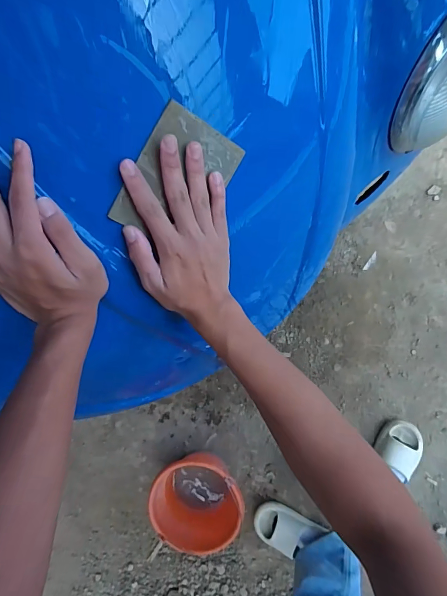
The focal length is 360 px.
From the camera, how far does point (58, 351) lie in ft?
0.978

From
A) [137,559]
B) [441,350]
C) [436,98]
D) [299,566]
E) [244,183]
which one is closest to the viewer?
[436,98]

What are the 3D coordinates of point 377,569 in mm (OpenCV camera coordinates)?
(116, 204, 270)

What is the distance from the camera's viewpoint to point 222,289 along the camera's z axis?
378 mm

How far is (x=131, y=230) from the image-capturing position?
0.332 metres

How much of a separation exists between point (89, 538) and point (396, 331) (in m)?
1.113

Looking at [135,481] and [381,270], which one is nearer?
[381,270]

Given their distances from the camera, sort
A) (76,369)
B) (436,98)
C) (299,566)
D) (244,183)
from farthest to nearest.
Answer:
(299,566) → (244,183) → (436,98) → (76,369)

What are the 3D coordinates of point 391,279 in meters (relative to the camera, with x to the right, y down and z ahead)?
(0.472, -0.051, 1.003)

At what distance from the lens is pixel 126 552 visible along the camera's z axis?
3.610 ft

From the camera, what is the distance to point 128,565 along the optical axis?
1.102m

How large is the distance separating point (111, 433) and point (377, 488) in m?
0.974

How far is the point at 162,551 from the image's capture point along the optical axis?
42.66 inches

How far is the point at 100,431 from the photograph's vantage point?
110.4cm

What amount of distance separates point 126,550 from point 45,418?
1.101 m

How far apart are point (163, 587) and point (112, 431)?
0.494 meters

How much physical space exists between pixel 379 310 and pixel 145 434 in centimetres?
78.6

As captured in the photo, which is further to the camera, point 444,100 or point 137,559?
point 137,559

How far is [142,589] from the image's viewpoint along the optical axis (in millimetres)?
1093

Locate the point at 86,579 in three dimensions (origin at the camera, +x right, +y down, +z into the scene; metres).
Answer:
(-0.423, 0.871, 1.108)

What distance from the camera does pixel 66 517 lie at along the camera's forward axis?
1.104 m

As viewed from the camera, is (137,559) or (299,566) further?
(137,559)

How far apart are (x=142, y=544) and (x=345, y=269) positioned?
102.7cm
